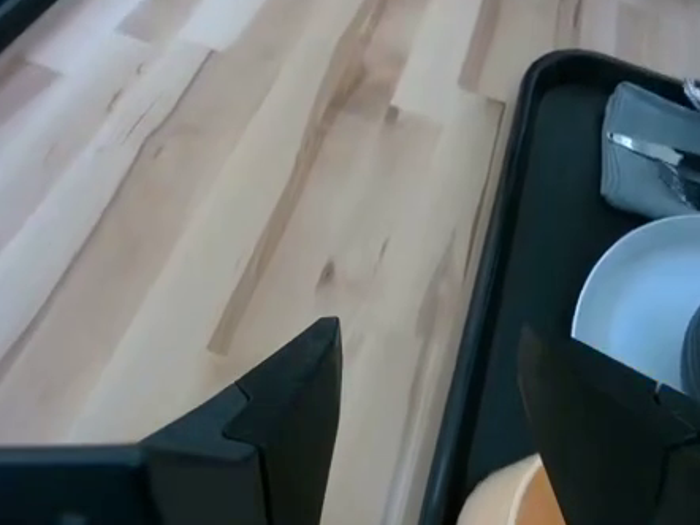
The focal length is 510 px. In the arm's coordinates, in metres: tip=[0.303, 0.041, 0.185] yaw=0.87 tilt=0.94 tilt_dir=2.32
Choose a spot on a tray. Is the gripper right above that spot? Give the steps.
Tray: pixel (558, 227)
Spot straight below the gripper: (348, 486)
Error right in the picture ≈ 0.141 m
Error up in the picture ≈ 0.171 m
Picture right, in the arm's axes = (cos(yaw), sin(yaw)) = (cos(0.87), sin(0.87)) = (0.645, 0.764)
Picture up, in the arm's axes = (-sin(yaw), cos(yaw)) = (-0.764, 0.645)
Move = error right × picture right + error up × picture up = 0.141 × (0.645, 0.764) + 0.171 × (-0.764, 0.645) = (-0.040, 0.218) m
Target = tip + move = (0.303, 0.041) + (-0.040, 0.218) = (0.263, 0.259) m
Distance to move = √((-0.040)² + 0.218²) = 0.222 m
Lined up (within 0.02 m)? 0.222 ≥ 0.02, so no
